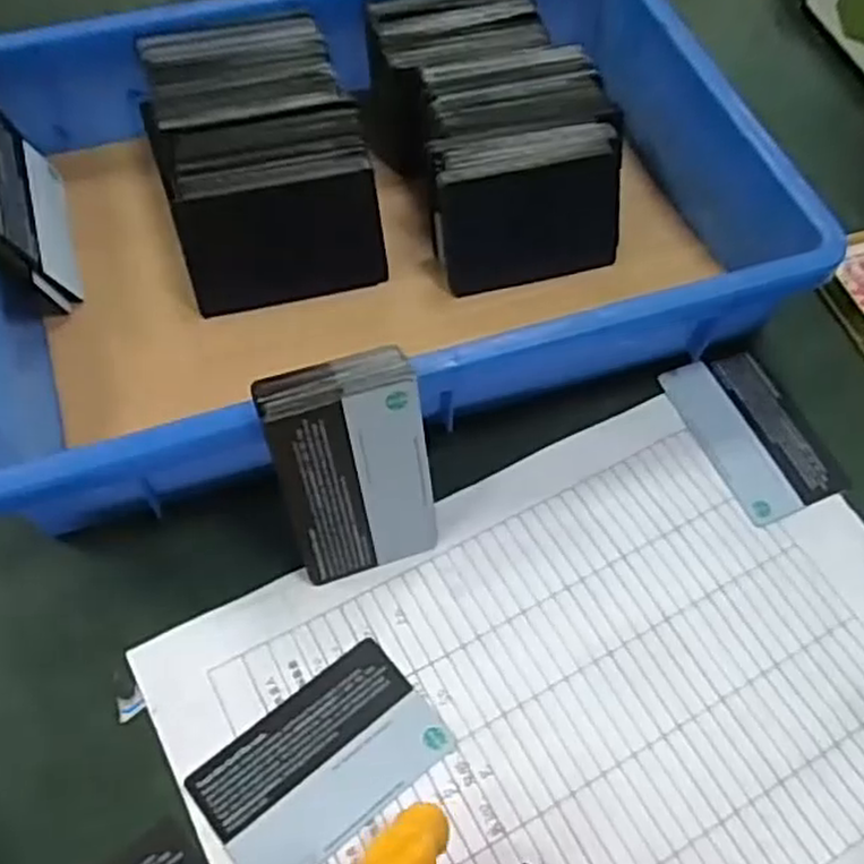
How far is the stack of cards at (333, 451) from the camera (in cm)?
30.5
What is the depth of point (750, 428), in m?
0.37
